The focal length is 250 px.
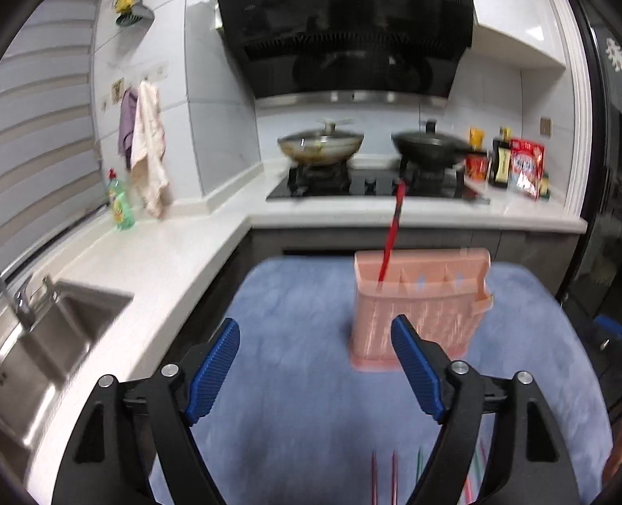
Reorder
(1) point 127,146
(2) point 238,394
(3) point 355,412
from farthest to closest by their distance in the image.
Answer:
(1) point 127,146
(2) point 238,394
(3) point 355,412

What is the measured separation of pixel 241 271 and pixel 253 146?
26.96 inches

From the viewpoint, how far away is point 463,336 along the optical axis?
276mm

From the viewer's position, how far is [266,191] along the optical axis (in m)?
0.86

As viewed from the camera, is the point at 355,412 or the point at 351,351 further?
the point at 351,351

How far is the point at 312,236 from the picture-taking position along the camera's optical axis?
2.312 ft

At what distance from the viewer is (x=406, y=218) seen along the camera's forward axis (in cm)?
63.1

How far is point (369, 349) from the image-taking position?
292mm

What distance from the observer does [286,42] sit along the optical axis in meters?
0.67

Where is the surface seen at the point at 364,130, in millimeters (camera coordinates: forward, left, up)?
(1046, -249, 573)

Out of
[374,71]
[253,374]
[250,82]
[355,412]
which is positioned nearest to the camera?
[355,412]

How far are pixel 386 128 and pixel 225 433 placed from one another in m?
1.22

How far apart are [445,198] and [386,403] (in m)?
0.67

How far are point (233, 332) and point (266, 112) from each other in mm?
1190

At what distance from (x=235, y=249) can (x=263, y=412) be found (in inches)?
16.92

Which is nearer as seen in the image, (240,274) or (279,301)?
(279,301)

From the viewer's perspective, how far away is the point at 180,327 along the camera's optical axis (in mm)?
360

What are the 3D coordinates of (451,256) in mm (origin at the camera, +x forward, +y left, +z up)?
(281, -181, -5)

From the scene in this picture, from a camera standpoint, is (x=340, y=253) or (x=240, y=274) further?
(x=340, y=253)

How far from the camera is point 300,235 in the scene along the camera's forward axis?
0.71 meters

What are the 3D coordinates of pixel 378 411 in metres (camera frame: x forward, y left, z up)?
(0.249, -0.081, -0.195)

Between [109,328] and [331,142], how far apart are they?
0.76m

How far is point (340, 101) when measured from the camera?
0.98 meters
